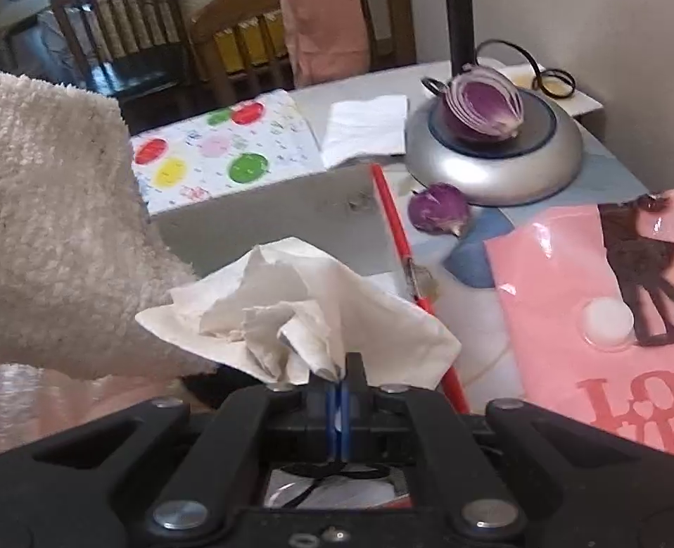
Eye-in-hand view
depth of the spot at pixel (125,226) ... 21 centimeters.
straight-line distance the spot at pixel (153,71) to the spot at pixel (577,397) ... 161 centimeters.
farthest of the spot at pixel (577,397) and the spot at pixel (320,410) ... The spot at pixel (577,397).
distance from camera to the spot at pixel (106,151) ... 21 centimeters.
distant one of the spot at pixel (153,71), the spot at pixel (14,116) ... The spot at pixel (153,71).
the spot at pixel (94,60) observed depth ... 171 centimeters.
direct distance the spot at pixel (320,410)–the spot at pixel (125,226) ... 15 centimeters.
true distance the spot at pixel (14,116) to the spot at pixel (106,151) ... 5 centimeters.
